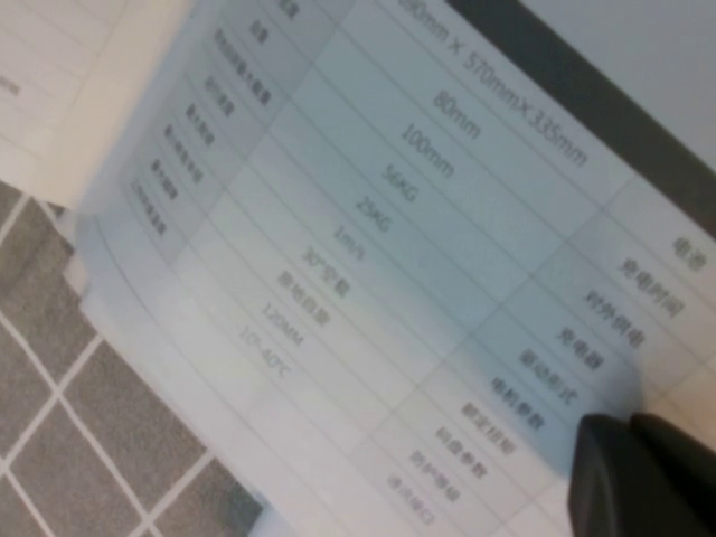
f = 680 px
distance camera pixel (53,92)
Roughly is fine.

About 174 millimeters.

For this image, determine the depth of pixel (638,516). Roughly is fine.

About 85 millimeters.

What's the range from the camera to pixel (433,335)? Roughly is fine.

About 132 millimeters.

